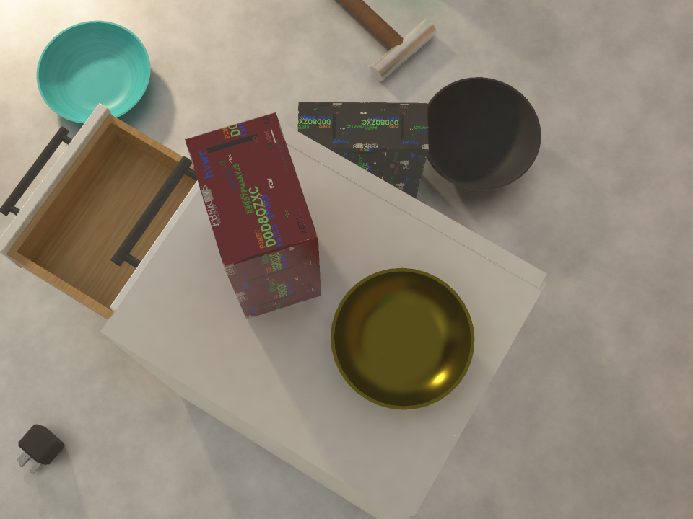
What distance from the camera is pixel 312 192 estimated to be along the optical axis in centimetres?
84.8

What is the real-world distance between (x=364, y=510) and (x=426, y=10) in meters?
0.724

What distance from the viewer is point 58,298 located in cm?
127.5

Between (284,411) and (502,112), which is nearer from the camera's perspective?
(284,411)

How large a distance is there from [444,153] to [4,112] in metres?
0.629

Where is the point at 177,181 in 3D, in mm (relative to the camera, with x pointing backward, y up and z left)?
(-901, 75, 161)

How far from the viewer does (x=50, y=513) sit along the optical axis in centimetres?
120.0

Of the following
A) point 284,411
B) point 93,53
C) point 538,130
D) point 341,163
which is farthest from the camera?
point 93,53

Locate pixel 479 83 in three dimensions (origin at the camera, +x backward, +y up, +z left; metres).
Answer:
(-1.309, 0.245, -0.185)

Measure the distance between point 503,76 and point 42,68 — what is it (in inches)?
25.95

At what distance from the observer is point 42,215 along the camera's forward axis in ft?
3.445

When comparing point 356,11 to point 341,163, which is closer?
point 341,163

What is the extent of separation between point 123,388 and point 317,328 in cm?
51.7

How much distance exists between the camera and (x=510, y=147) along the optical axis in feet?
4.364

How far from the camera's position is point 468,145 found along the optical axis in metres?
1.338

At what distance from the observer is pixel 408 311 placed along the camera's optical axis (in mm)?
817

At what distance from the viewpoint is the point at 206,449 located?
1.224 meters
